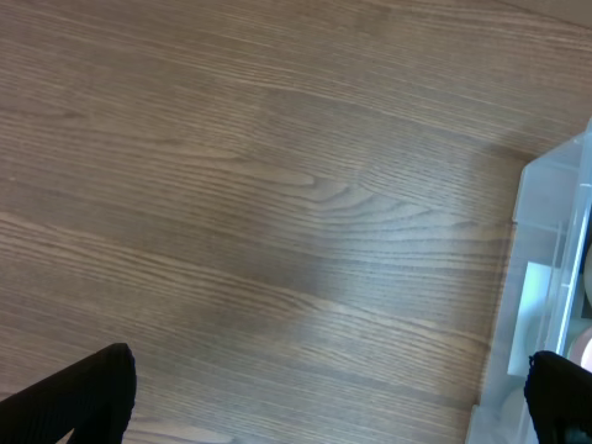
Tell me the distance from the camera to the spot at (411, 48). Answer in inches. about 17.3 inches
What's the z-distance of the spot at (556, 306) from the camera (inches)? about 11.4 inches
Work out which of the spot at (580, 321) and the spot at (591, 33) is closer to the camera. the spot at (580, 321)
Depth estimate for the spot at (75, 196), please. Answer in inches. about 17.5 inches
